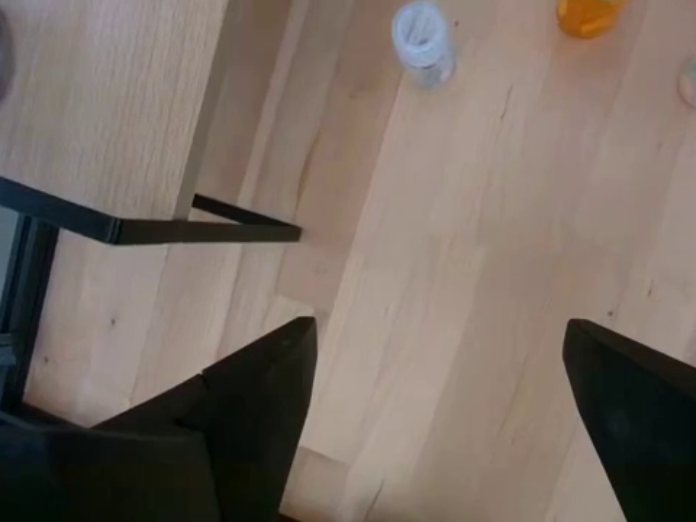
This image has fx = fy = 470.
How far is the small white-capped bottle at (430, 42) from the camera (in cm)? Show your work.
True size ≈ 3.0 cm
Endpoints: (397, 51), (448, 38)
Size in pixels = √((448 - 397)² + (51 - 38)²) = 53 px
Distance from the camera = focal length · true size / size in pixels = 470 · 3.0 / 53 = 26.6 cm
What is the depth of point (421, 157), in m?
0.334
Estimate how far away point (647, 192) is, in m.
0.316
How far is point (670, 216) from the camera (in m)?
0.315
